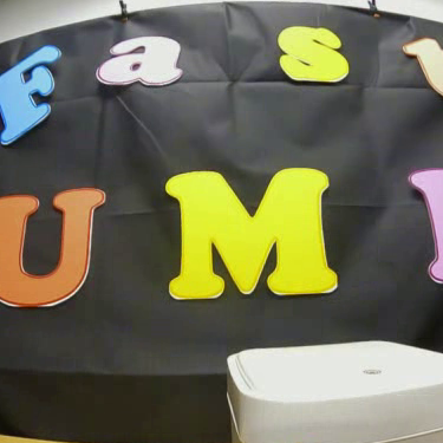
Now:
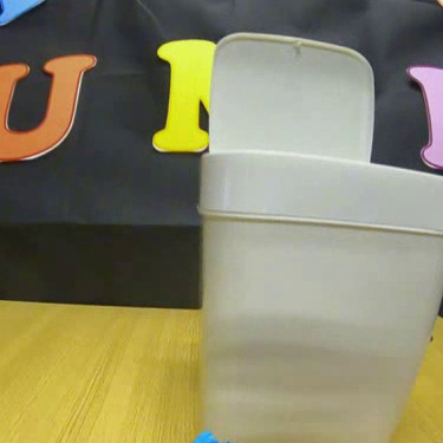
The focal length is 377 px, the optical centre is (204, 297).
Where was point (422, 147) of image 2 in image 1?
[429, 263]
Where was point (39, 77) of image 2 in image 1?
[50, 213]
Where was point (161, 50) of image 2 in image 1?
[169, 184]
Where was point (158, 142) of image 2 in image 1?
[175, 289]
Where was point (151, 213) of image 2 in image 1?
[174, 363]
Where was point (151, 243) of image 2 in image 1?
[175, 389]
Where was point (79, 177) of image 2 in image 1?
[100, 324]
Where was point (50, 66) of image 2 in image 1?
[59, 201]
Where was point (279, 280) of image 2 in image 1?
out of view
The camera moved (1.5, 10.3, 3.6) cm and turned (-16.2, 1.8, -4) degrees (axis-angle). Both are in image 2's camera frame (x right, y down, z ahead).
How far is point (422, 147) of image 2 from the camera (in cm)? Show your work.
Same point in image 1: (429, 263)
Lens distortion: too large to triangulate
Estimated depth ≈ 61.8 cm
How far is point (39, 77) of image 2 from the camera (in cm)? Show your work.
Same point in image 1: (50, 213)
Lens distortion: too large to triangulate
Estimated depth ≈ 60.2 cm
